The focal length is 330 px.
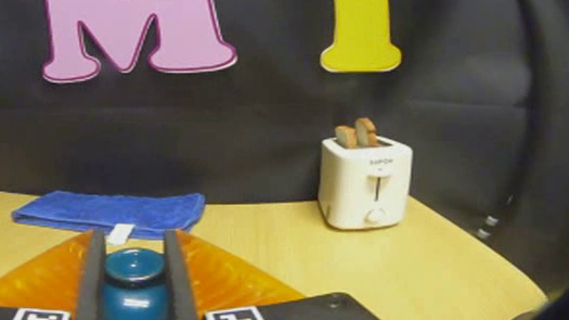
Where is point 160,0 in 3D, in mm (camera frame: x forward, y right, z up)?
(437, -175, 288)

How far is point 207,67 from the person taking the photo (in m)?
0.500

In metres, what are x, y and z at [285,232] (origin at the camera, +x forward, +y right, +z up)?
(0.512, 0.010, -0.128)

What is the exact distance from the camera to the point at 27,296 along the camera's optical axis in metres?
0.067

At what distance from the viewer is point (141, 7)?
436 mm

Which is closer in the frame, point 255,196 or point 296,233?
point 296,233

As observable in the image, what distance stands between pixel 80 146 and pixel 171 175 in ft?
0.619

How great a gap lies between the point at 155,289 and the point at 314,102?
48.8 cm

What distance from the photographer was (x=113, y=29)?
1.461 ft

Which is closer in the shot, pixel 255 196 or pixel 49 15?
pixel 49 15

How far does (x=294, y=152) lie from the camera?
1.961ft

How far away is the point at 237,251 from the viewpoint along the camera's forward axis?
45.5 centimetres

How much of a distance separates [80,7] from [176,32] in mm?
178

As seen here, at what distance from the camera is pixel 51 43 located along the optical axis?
432mm

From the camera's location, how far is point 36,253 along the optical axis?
0.368m

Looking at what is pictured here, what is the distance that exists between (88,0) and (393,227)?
66.7 cm

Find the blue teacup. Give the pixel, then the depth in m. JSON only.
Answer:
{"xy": [134, 294], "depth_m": 0.104}

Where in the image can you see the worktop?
[412,271]

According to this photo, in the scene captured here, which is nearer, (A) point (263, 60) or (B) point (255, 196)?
(A) point (263, 60)
